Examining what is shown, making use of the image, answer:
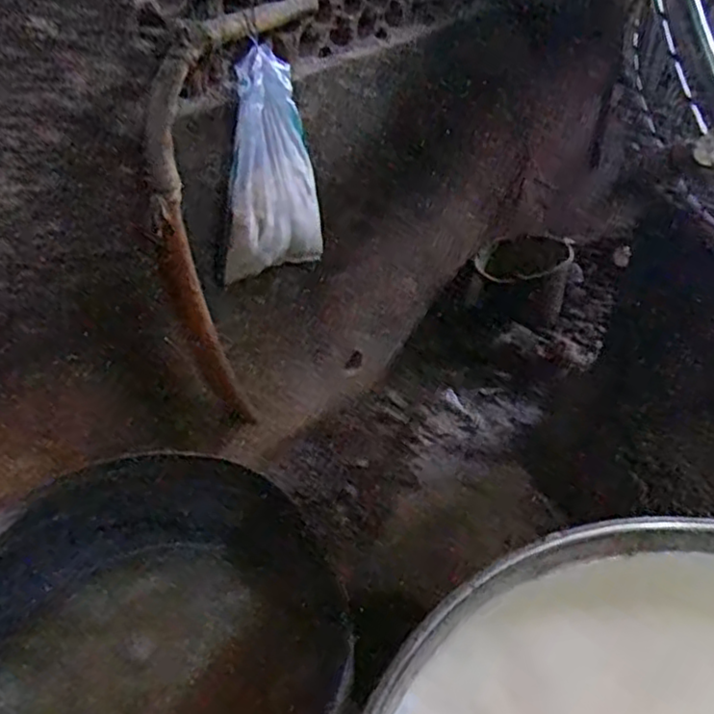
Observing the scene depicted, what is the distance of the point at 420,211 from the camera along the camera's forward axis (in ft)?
6.694

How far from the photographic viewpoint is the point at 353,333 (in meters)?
2.045

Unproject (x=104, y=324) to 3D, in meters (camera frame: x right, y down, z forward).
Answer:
(-0.466, -0.059, 1.318)

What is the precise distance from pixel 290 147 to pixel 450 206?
2.402 ft

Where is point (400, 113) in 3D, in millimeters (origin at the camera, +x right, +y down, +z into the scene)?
(114, -634, 1857)

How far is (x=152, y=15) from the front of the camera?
1.199m

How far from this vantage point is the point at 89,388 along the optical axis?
4.465 feet

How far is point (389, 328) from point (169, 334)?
0.812 metres

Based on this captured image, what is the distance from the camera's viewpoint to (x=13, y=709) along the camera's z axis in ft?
3.314

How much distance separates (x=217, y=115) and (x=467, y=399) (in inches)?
43.52

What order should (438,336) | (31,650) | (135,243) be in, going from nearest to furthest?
(31,650)
(135,243)
(438,336)

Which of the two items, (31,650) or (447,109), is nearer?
(31,650)

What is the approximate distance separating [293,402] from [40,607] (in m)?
0.943

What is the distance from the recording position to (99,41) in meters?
1.131

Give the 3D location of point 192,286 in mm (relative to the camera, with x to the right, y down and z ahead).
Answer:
(-328, -142, 1430)

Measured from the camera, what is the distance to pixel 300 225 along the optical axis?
1584 mm

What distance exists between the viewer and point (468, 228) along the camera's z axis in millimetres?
2121

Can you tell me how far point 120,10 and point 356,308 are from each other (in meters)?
1.046

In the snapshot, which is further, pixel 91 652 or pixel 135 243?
pixel 135 243

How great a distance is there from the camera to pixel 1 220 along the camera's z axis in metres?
1.064

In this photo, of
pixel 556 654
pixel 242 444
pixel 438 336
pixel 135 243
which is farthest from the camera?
pixel 438 336

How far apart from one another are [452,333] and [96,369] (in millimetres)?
1126
